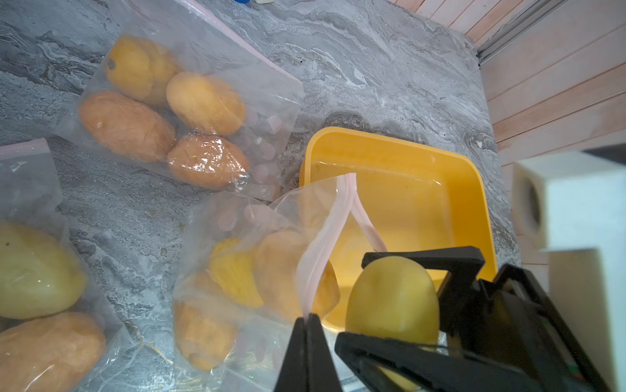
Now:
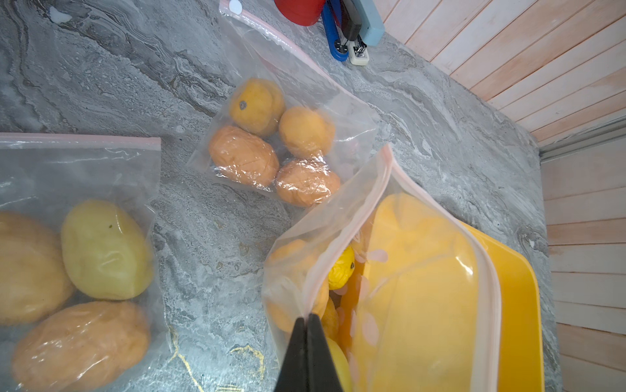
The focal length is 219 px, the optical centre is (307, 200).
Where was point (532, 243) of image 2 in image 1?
[480, 144]
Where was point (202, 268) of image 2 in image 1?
[145, 258]
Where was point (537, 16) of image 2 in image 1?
out of view
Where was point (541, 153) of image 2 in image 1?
[479, 53]
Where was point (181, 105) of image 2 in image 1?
[66, 98]
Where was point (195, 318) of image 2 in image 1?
[152, 307]
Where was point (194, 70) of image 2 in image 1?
[69, 53]
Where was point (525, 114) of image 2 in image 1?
[455, 15]
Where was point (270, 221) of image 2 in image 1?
[207, 194]
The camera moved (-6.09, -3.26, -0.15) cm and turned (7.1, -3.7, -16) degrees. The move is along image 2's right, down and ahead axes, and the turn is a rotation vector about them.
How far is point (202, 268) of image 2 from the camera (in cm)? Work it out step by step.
Match in image 1: (145, 258)
Lens distortion: small
Without the rotation = (145, 258) rotated by (-7.1, 3.7, 16) degrees = (149, 239)
Disparity in x = 149 - 202 = -53 px
Pixels from centre = 149 - 307 = -158 px
Depth = (focal length * move right - pixels from centre * move ahead) / disparity = (219 * (-6.09) - (-158) * (-0.15)) / (-53) = (-1333.71 - 23.7) / (-53) = -1357.41 / (-53) = 25.6 cm
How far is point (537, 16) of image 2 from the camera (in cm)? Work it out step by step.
Match in image 1: out of view, so can't triangulate
Depth ≈ 40.5 cm
